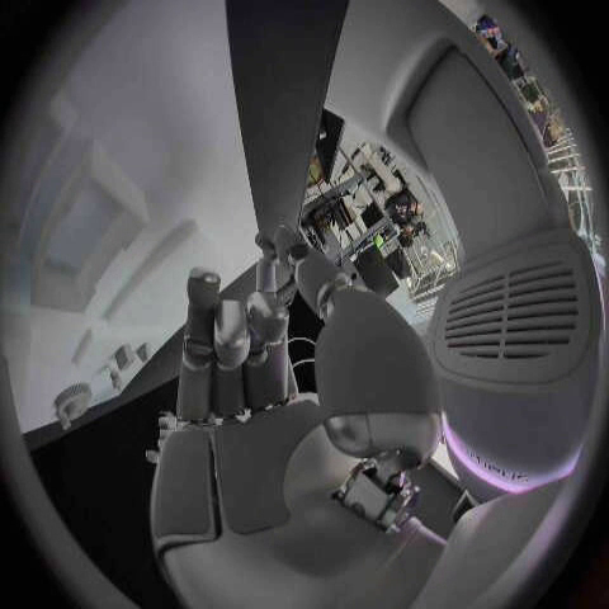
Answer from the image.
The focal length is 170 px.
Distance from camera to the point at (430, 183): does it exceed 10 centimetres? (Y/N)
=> Y
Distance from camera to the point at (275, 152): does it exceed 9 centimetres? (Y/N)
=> Y
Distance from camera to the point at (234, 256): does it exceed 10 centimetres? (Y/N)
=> Y
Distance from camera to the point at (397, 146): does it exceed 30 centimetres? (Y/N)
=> N
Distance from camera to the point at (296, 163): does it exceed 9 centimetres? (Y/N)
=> Y
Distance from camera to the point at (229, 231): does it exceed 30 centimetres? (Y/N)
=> N
